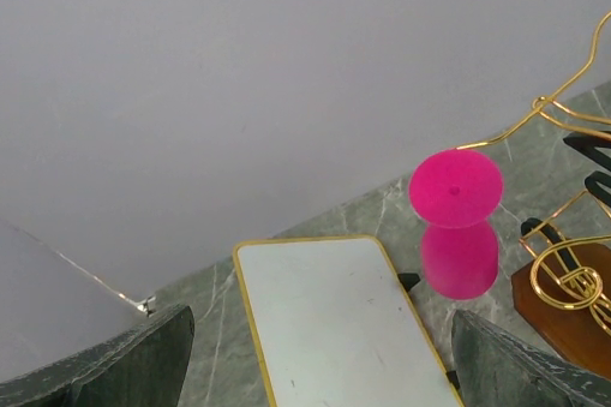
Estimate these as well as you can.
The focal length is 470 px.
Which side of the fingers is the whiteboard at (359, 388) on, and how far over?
3.4 centimeters to the right, approximately.
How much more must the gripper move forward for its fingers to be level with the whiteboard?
Looks like 13.8 centimeters.
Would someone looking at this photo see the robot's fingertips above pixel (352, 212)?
No.
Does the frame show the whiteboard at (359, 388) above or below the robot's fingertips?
The whiteboard at (359, 388) appears below the robot's fingertips in the frame.
